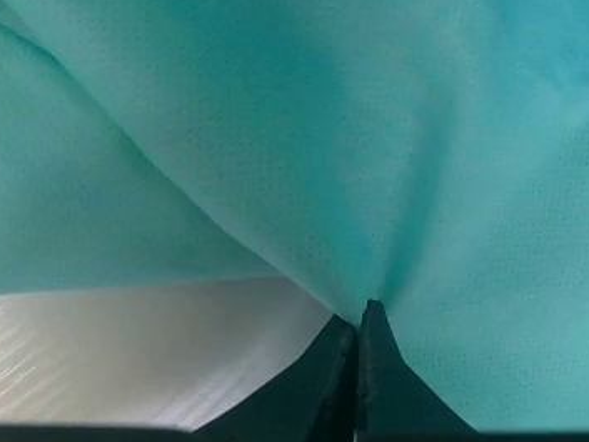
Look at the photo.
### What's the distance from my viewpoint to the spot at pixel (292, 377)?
About 9.9 centimeters

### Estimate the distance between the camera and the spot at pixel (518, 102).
About 16.5 centimeters

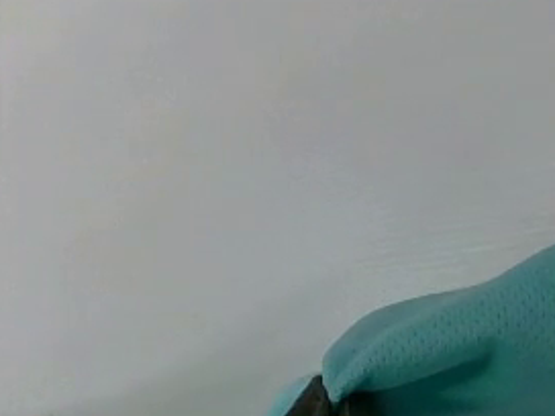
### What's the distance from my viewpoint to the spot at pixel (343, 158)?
About 50.3 centimeters

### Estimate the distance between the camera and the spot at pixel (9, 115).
About 73.3 centimeters

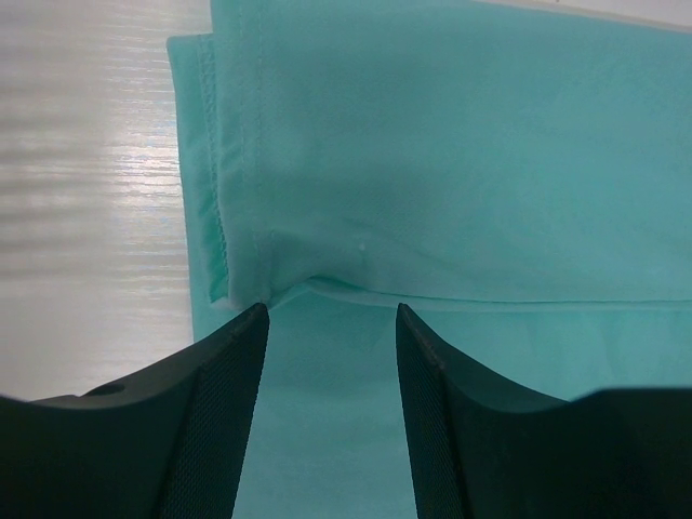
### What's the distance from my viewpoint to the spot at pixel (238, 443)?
About 10.8 centimeters

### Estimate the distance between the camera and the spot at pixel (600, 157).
About 18.7 centimeters

